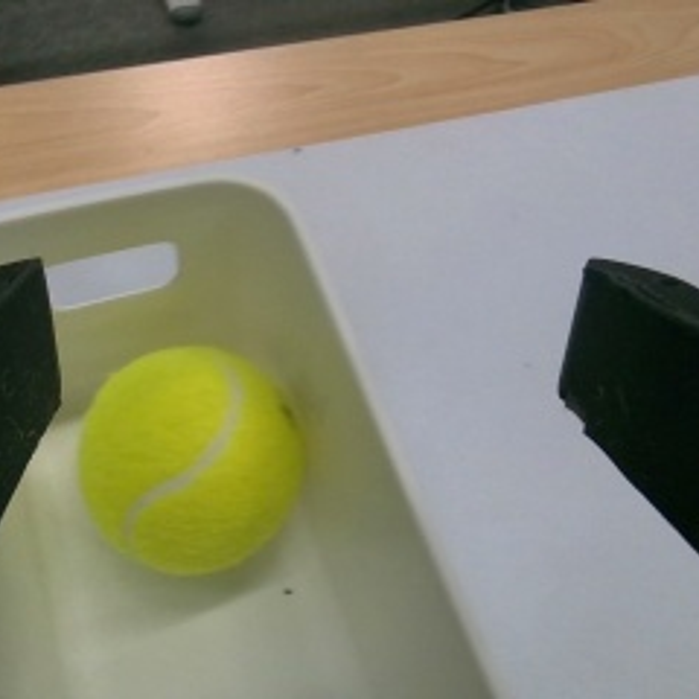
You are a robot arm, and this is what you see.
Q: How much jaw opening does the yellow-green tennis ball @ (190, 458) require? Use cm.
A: 6.2 cm, roughly.
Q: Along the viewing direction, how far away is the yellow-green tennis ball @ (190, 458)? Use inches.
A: The camera is 6.5 in from the yellow-green tennis ball @ (190, 458).
